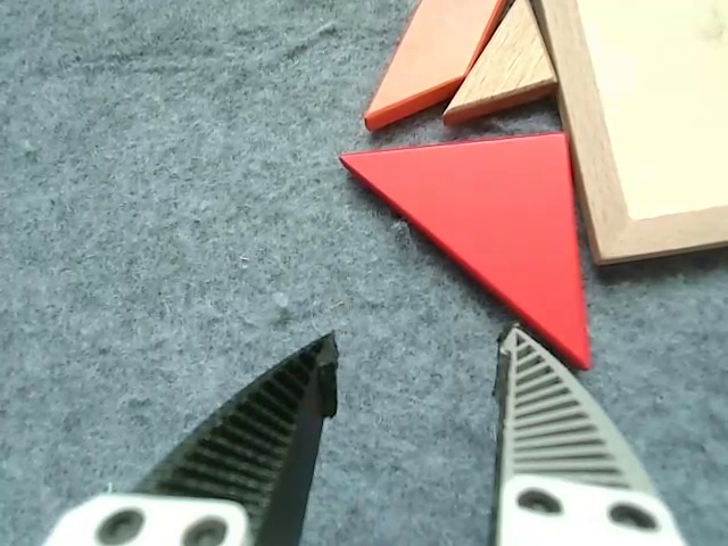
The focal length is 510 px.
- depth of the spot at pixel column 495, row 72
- About 15.5 centimeters.
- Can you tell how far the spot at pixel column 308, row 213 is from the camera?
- About 16.9 centimeters.
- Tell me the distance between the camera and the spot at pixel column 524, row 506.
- About 7.8 centimeters.
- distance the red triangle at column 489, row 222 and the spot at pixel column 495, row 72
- About 4.7 centimeters.
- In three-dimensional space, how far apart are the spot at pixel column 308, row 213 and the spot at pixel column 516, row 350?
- About 8.3 centimeters.
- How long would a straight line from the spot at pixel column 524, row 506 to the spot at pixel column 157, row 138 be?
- About 17.2 centimeters.
